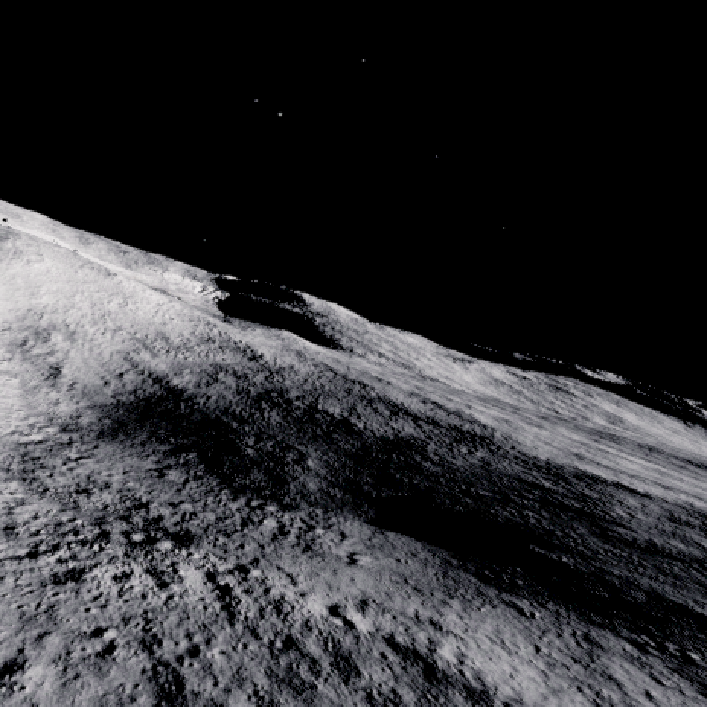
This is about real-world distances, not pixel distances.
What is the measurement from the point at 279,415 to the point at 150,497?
3419 centimetres

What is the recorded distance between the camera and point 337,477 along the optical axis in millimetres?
46274

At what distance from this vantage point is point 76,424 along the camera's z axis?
46.6 metres

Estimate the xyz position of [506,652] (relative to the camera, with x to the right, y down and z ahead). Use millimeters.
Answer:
(5481, 10969, 19822)

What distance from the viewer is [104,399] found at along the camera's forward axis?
55358 millimetres

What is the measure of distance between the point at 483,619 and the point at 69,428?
129 ft

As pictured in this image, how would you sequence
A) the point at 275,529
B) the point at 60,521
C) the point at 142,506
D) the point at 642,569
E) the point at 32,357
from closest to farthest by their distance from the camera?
the point at 60,521 < the point at 142,506 < the point at 275,529 < the point at 642,569 < the point at 32,357

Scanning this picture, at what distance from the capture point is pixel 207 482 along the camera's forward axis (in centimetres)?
3805

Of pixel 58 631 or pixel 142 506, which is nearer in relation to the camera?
pixel 58 631

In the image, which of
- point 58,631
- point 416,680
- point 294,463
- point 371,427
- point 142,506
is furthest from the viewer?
point 371,427

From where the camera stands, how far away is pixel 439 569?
29.3m

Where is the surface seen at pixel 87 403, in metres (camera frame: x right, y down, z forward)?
(-30.44, 5.64, 53.35)

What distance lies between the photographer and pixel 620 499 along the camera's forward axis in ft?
187

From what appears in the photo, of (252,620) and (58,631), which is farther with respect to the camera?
(252,620)

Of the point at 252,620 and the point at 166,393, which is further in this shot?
the point at 166,393

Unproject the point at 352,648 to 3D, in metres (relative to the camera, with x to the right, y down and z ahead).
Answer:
(-0.16, 9.54, 16.93)

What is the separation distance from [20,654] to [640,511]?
181ft

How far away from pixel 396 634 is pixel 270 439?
3690 cm

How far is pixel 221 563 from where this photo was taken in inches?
879

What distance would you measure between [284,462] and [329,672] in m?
33.4

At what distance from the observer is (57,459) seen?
112 ft

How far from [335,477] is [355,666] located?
3062 cm

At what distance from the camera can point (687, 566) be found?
37271mm
